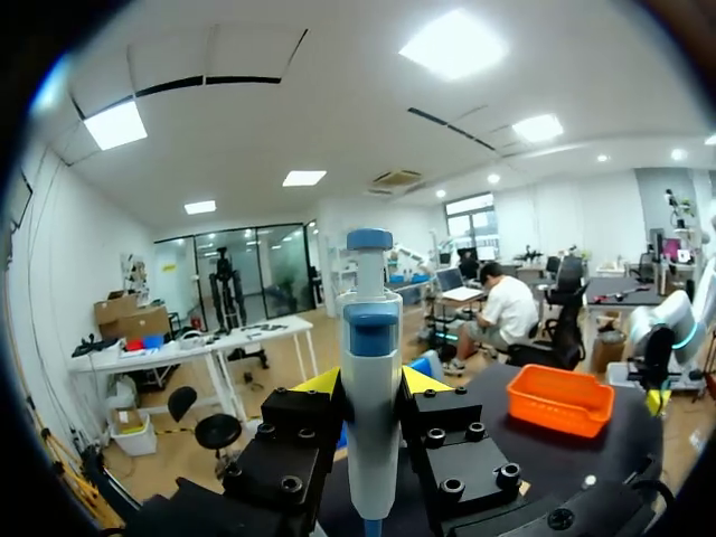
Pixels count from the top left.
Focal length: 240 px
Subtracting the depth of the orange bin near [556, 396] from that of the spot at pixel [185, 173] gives 1.76 metres.
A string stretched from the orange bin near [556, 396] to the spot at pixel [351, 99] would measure 2.42 metres.
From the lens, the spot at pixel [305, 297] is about 5.99 metres away.
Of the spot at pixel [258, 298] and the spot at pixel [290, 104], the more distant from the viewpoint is the spot at pixel [258, 298].
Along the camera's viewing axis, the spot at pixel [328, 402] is 0.08 metres out.
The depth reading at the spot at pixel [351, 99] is 1.69 metres.
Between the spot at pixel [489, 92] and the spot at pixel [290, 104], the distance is 1.85 metres.
